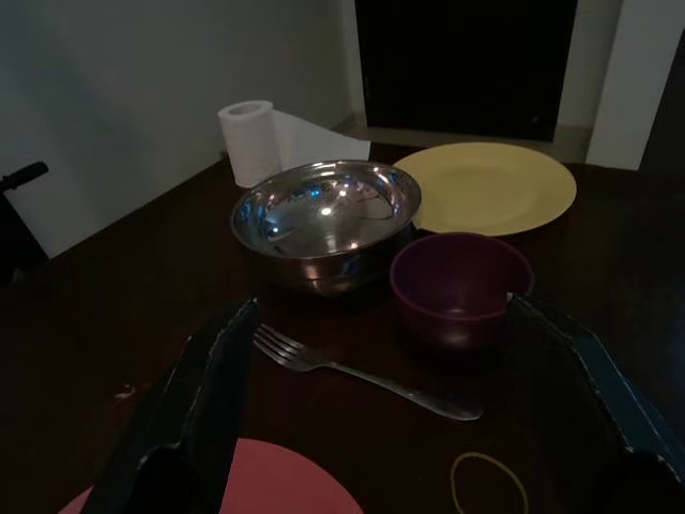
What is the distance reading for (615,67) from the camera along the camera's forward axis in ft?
3.538

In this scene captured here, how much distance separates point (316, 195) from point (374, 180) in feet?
0.193

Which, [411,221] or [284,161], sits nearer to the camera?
[411,221]

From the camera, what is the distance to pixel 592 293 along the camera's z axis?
0.357 m

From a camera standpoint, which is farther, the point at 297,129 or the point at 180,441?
the point at 297,129

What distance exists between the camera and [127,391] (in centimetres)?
32.8

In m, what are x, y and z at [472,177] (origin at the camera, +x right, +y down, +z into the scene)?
(0.156, -0.097, 0.536)

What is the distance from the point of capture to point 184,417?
0.219 ft

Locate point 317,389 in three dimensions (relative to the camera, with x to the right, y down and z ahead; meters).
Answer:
(-0.020, 0.094, 0.310)

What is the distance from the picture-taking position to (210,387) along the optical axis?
0.074 m

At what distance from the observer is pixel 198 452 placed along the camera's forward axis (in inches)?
2.65

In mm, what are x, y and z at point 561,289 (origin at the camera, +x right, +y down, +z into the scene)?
(181, 28, 365)

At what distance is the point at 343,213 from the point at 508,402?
225 mm

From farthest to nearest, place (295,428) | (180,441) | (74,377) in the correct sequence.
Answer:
(74,377)
(295,428)
(180,441)

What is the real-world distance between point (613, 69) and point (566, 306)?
102.0 cm

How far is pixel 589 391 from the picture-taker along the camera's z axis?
0.237 feet

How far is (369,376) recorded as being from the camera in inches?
12.18

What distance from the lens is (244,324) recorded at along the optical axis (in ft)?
0.314

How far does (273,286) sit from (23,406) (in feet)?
0.698

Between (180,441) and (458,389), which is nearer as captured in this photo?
(180,441)

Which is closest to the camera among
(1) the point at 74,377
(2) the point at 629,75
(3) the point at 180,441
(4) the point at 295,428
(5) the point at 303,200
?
(3) the point at 180,441

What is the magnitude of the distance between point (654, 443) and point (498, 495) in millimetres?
204

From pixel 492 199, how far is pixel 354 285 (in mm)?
230
